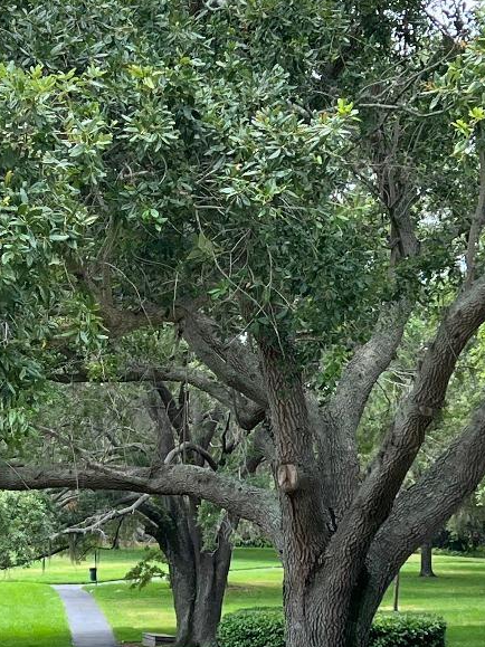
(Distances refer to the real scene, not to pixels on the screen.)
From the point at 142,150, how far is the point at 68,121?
24.3 inches

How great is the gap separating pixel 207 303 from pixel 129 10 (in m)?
2.37

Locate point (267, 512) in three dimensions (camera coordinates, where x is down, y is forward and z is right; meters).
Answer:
(1.87, 12.29, 0.25)

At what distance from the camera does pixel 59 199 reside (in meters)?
6.30

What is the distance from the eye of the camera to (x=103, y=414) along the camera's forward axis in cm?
2309

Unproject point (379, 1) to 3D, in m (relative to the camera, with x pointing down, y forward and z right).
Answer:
(-2.78, 10.85, 1.18)

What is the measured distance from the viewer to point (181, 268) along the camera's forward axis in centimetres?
789

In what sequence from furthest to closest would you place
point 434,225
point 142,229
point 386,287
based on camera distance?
point 434,225
point 386,287
point 142,229

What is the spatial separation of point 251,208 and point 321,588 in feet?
16.9

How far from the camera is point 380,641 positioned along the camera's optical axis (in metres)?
25.4

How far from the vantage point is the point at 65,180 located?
253 inches

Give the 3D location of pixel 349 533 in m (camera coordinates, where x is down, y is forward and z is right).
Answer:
(1.93, 11.41, 0.98)

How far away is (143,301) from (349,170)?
2.70 metres

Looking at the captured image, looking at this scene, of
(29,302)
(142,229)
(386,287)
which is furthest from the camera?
(386,287)

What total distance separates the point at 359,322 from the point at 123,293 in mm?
1687

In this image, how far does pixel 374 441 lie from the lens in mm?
26782

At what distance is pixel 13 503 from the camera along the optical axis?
21.8m

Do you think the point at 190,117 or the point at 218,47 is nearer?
the point at 190,117

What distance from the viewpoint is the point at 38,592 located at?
5166 centimetres

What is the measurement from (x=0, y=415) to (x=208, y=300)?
11.3 feet

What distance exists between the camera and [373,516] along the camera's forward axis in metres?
11.4

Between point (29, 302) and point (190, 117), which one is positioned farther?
point (190, 117)

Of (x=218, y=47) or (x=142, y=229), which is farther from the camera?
(x=218, y=47)
